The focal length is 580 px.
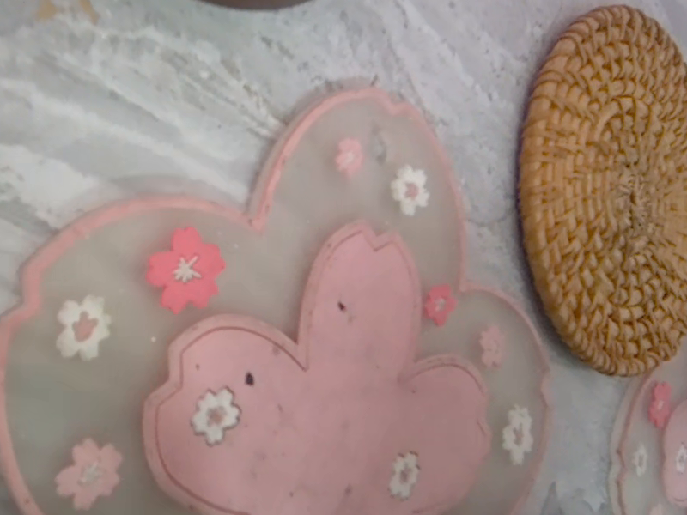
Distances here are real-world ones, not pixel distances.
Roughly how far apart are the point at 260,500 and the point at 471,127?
0.11 m

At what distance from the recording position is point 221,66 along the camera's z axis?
11.2cm

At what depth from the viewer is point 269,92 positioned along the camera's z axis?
0.12 meters

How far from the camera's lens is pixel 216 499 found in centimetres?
10.8

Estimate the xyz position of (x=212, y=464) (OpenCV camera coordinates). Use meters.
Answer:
(-0.025, 0.037, 0.107)

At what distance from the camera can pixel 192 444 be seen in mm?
104

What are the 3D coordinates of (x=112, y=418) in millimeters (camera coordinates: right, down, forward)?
(-39, 26, 92)

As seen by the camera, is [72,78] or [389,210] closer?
[72,78]

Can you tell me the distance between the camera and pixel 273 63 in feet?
0.40

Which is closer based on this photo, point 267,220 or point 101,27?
point 101,27

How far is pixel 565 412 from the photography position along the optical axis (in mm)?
202

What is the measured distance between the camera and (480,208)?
17.2 centimetres

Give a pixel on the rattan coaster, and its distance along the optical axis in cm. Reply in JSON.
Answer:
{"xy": [618, 188], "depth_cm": 21.1}

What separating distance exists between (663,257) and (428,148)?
0.11 metres

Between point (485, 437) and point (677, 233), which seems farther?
point (677, 233)

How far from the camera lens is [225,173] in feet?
0.37

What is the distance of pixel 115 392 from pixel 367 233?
0.224 feet
